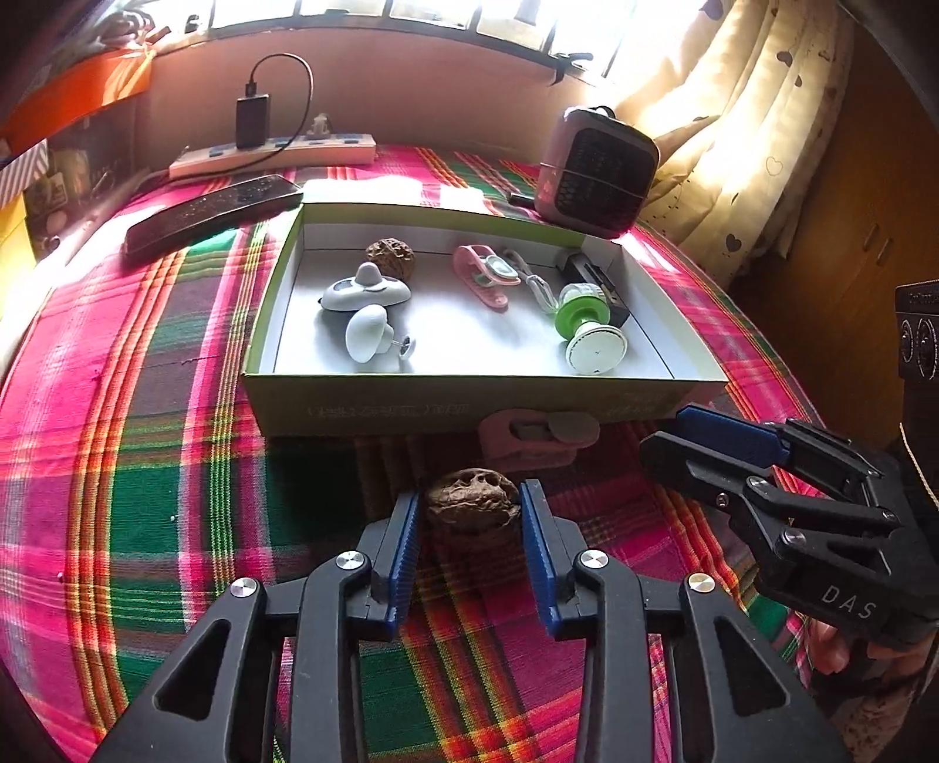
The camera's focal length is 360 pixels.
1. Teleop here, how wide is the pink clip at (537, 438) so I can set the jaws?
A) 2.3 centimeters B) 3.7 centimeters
A)
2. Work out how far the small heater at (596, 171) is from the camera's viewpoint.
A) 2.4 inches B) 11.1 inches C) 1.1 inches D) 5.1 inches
B)
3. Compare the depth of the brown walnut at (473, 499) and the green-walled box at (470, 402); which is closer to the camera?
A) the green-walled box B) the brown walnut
B)
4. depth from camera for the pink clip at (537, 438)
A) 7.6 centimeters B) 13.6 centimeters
B)
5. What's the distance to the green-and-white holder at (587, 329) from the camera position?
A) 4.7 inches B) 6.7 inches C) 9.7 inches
B)
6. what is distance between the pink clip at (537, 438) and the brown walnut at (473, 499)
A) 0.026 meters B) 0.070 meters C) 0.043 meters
C)
